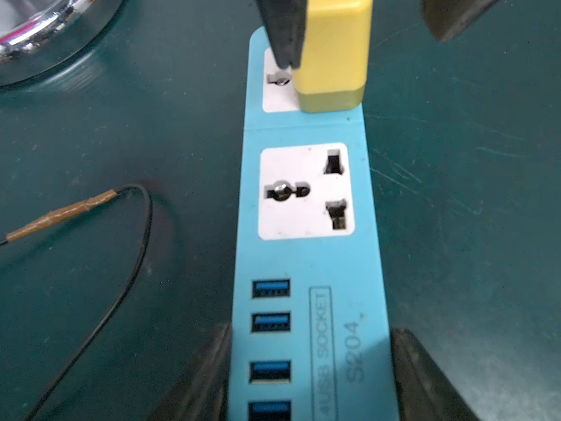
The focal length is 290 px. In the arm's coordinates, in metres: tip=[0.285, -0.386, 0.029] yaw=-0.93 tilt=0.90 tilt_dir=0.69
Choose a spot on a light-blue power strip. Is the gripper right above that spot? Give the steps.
Light-blue power strip: pixel (310, 385)
Where the gripper would land: (314, 346)
Gap right in the picture ≈ 0.000 m
Gap up in the picture ≈ -0.006 m
Picture right, in the arm's axes = (cos(yaw), sin(yaw)) = (cos(-0.93), sin(-0.93)) = (0.598, -0.802)
Picture up, in the arm's axes = (-sin(yaw), cos(yaw)) = (0.802, 0.598)
Move = gap right · picture right + gap up · picture up = 0.000 · (0.598, -0.802) + (-0.006) · (0.802, 0.598) = (-0.005, -0.004) m
New position = tip + move = (0.285, -0.386) + (-0.005, -0.004) = (0.280, -0.390) m
Distance to move = √((-0.005)² + (-0.004)²) = 0.006 m
Lined up (within 0.02 m)? 0.006 < 0.02, so yes
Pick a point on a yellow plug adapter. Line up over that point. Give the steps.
Yellow plug adapter: pixel (330, 77)
Where the gripper would land: (314, 346)
Gap right in the picture ≈ 0.008 m
Gap up in the picture ≈ 0.075 m
Picture right, in the arm's axes = (cos(yaw), sin(yaw)) = (cos(-0.93), sin(-0.93)) = (0.598, -0.802)
Picture up, in the arm's axes = (-sin(yaw), cos(yaw)) = (0.802, 0.598)
Move = gap right · picture right + gap up · picture up = 0.008 · (0.598, -0.802) + 0.075 · (0.802, 0.598) = (0.065, 0.038) m
New position = tip + move = (0.285, -0.386) + (0.065, 0.038) = (0.350, -0.348) m
Distance to move = √(0.065² + 0.038²) = 0.075 m
Already lined up (within 0.02 m)? 0.075 ≥ 0.02, so no
